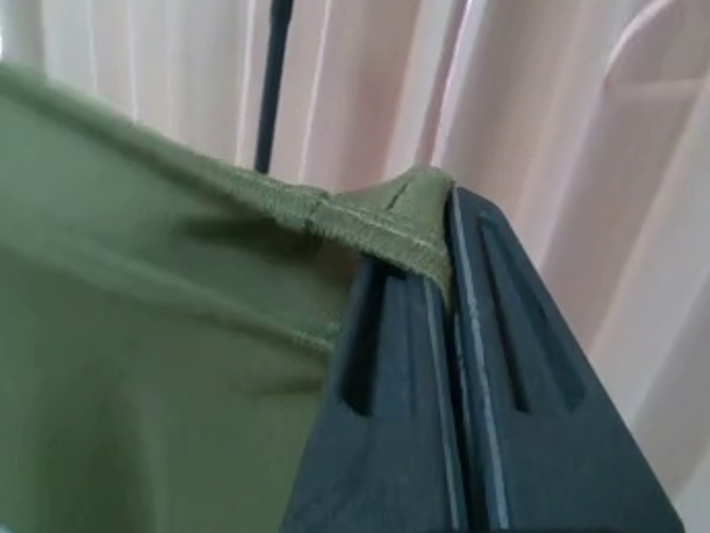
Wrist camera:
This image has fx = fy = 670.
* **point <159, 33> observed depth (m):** 1.11
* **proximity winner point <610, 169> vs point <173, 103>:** point <610, 169>
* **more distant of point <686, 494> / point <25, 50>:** point <25, 50>
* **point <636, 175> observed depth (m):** 0.71
